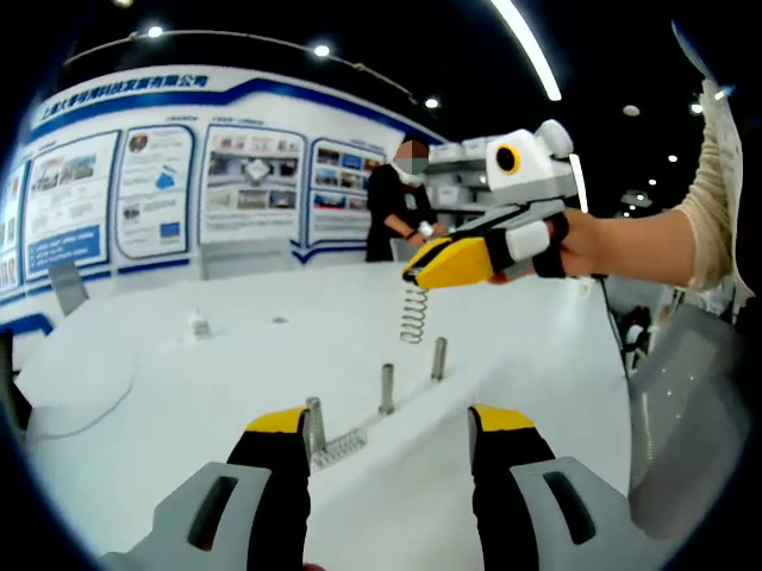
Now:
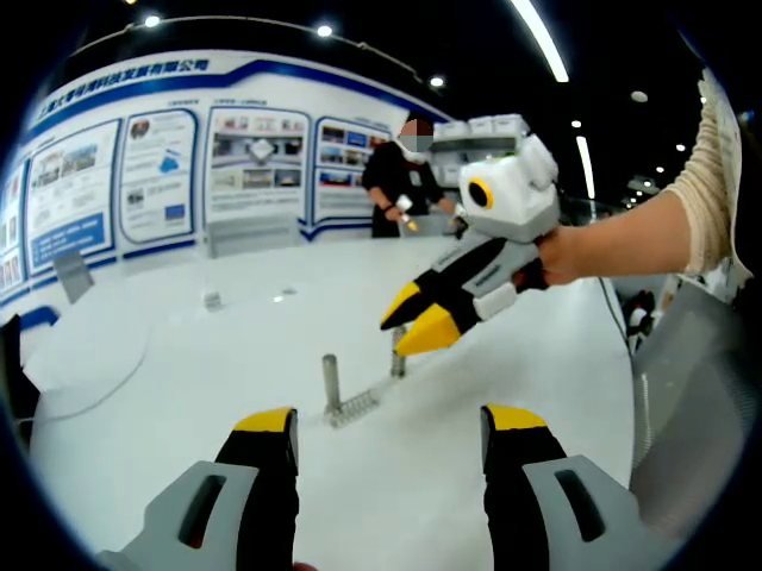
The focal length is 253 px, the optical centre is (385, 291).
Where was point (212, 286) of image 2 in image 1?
[202, 312]
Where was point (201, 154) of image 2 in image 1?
[198, 172]
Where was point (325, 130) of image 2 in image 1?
[321, 152]
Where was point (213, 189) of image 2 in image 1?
[209, 208]
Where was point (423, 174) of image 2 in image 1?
[418, 197]
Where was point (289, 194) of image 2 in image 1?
[284, 216]
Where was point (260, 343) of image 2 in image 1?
[248, 375]
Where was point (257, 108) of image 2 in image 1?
[254, 128]
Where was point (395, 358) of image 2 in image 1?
[384, 397]
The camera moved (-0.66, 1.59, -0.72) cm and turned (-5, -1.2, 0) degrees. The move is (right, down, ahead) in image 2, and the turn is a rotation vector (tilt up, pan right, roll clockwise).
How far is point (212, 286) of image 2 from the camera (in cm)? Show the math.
In image 1: (202, 312)
Lens distortion: too large to triangulate
Estimated depth ~ 51.4 cm
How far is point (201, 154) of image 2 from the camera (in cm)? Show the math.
In image 1: (198, 172)
Lens distortion: too large to triangulate
Estimated depth ~ 137.6 cm
